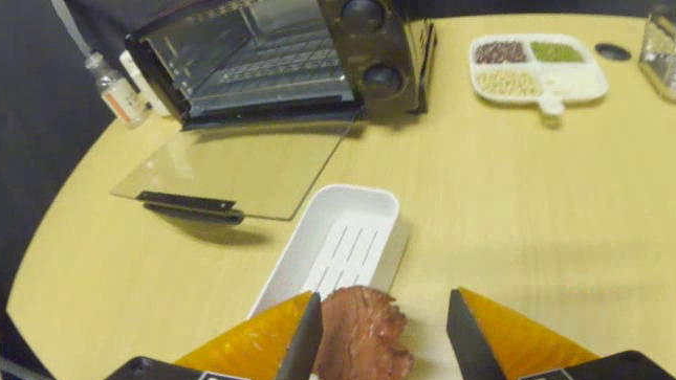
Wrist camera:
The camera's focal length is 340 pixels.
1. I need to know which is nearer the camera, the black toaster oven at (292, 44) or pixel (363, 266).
Pixel (363, 266), it seems.
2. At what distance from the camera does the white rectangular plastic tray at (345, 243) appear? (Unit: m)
The camera is 0.252 metres from the white rectangular plastic tray at (345, 243).
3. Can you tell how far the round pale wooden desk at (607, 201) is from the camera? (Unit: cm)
Its depth is about 19.8 centimetres.
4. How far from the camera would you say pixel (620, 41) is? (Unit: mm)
Around 312 millimetres.
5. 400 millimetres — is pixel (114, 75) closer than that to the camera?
nope
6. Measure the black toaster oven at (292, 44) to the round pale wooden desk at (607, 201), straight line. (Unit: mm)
Best guess: 474 millimetres.
